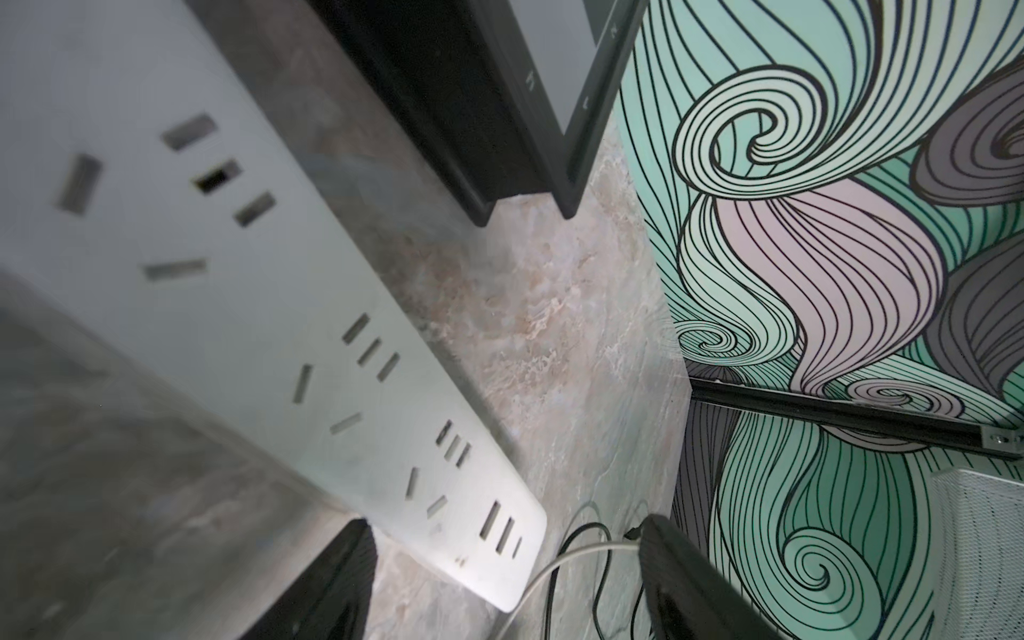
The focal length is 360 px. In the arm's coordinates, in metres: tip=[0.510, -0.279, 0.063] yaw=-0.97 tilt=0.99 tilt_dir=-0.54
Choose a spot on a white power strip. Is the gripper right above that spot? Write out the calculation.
White power strip: pixel (277, 311)
Where the gripper would land: (429, 492)
Offset right in the image ≈ -0.039 m
Offset up in the image ≈ 0.056 m
Image right, in the arm's axes = (cos(yaw), sin(yaw)) = (cos(-0.97), sin(-0.97)) = (0.565, -0.825)
Image up, in the arm's axes = (-sin(yaw), cos(yaw)) = (0.825, 0.565)
Move = offset right · image right + offset up · image up = -0.039 · (0.565, -0.825) + 0.056 · (0.825, 0.565) = (0.024, 0.064) m
Goal = tip + move = (0.510, -0.279) + (0.024, 0.064) = (0.534, -0.215) m
Distance to move = √(0.024² + 0.064²) = 0.068 m
Lined up (within 0.02 m)? 0.068 ≥ 0.02, so no
